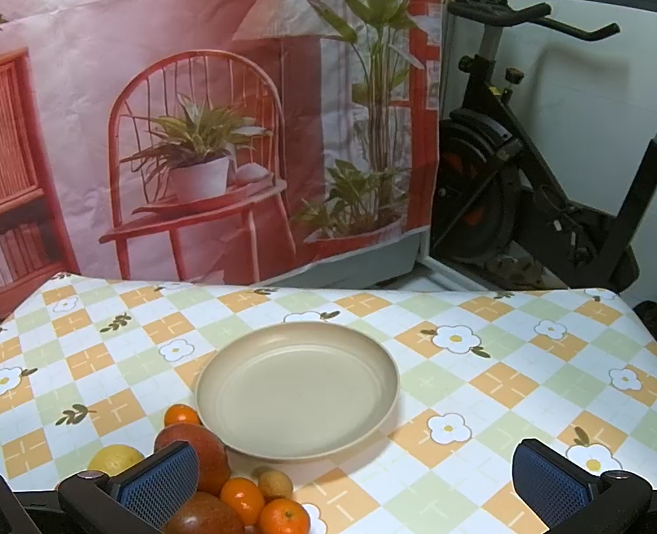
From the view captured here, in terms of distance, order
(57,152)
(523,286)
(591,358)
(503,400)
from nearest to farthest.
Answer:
1. (503,400)
2. (591,358)
3. (57,152)
4. (523,286)

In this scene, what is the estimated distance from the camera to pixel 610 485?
0.076 metres

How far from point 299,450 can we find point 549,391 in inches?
10.25

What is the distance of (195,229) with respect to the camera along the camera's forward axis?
108.9 centimetres

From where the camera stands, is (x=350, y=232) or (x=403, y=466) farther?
(x=350, y=232)

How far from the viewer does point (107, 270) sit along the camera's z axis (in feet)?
3.258

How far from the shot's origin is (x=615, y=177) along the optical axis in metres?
1.273

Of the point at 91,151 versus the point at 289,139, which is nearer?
the point at 91,151

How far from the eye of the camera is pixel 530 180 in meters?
1.273

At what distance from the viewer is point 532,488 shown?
0.107m

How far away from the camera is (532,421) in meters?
0.415

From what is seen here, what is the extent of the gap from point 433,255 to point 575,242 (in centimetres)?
56.0

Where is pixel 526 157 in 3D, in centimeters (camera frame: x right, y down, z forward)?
(55.2, -32.2, 127.1)

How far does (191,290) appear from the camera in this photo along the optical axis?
26.56 inches

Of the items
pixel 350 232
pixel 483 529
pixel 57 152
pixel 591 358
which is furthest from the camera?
pixel 350 232

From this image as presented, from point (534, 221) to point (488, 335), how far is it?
2.978ft

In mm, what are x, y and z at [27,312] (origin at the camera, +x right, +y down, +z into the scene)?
(-467, 55, 645)

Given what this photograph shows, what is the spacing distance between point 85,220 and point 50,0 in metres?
0.468

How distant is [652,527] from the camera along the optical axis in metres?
0.066

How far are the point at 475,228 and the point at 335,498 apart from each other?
1254 mm

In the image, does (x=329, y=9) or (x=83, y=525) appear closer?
(x=83, y=525)

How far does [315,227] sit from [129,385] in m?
0.842

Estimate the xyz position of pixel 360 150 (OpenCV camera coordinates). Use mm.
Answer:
(82, -314, 1268)
